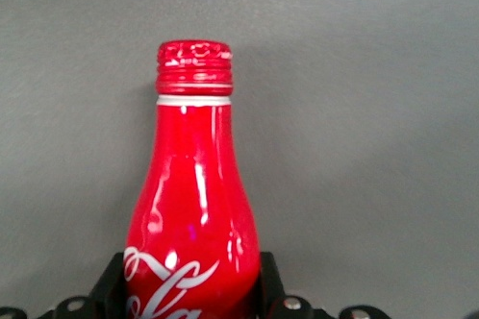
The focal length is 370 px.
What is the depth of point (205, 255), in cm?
11.8
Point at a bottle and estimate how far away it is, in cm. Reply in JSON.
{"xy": [191, 251], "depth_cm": 11.7}
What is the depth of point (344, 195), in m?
0.190
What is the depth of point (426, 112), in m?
0.188
